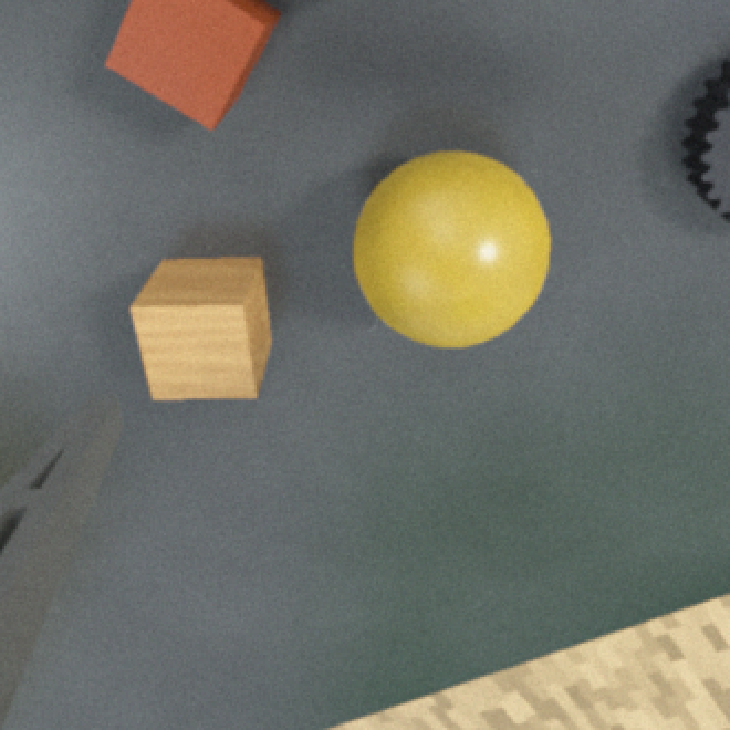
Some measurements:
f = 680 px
Please estimate how far the ball at (452, 248) lies from the surface at (330, 153). Tell me briefly.
Looks like 65 millimetres.
I need to know: is the ball at (452, 248) over 90 millimetres from the camera?
yes
The surface at (534, 574) — depth? Tell me briefly.
Somewhere near 316 millimetres.
Of the surface at (569, 326) and the cube at (191, 36), which one is farther from the camera? Tell me briefly.
The surface at (569, 326) is further.
What's the range from the camera to the surface at (708, 359)? Tell me briefly.
250 millimetres, roughly.
Range to the surface at (571, 60)? Tell me briefly.
Roughly 194 millimetres.
